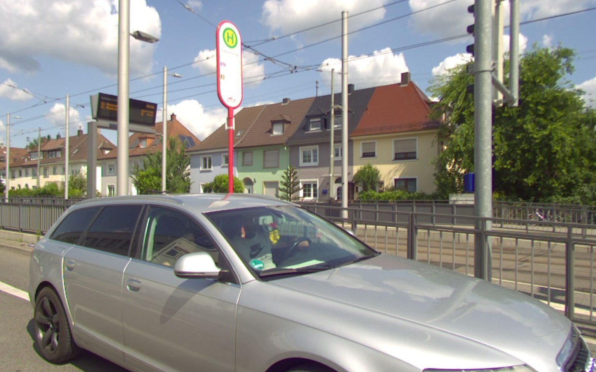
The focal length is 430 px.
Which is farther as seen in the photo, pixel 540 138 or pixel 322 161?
pixel 322 161

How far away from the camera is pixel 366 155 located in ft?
120

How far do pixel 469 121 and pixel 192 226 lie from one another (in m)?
24.4

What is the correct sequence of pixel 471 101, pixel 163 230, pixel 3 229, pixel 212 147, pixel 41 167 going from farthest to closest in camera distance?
pixel 41 167 > pixel 212 147 > pixel 471 101 > pixel 3 229 > pixel 163 230

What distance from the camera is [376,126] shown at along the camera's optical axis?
114ft

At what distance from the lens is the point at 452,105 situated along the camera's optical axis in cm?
2928

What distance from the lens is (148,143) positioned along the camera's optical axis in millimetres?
51473

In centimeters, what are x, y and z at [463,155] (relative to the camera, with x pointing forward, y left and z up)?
(2560, -934, 172)

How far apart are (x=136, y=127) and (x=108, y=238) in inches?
257

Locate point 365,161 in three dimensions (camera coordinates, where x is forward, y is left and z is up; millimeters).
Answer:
(34490, -5221, 1889)

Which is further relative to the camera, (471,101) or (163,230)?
(471,101)

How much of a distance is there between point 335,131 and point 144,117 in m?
27.2

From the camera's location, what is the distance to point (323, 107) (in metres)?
40.7

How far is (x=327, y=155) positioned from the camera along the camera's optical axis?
36300 mm

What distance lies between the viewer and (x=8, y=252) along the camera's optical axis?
1012 centimetres

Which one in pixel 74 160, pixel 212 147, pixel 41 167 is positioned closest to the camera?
pixel 212 147

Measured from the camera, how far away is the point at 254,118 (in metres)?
44.9

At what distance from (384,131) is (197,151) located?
20.2 meters

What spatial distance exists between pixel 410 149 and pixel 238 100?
27538mm

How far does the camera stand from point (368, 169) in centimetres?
2898

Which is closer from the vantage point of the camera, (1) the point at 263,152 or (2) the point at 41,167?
(1) the point at 263,152

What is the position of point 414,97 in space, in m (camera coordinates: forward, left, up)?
(35.64, -9.28, 6.89)

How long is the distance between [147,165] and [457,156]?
1191 inches
